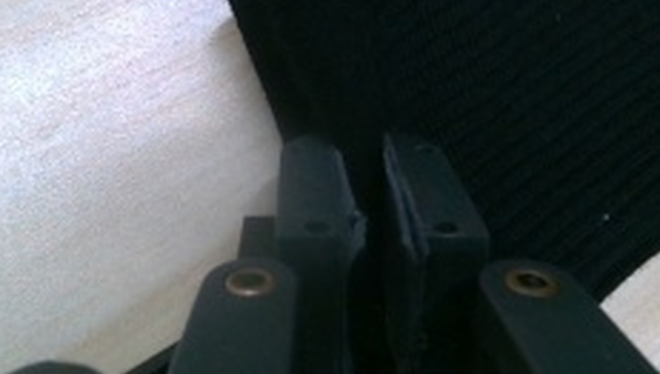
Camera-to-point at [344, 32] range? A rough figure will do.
93 mm
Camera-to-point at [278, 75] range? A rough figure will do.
97 mm
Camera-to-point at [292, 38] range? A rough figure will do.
92 mm
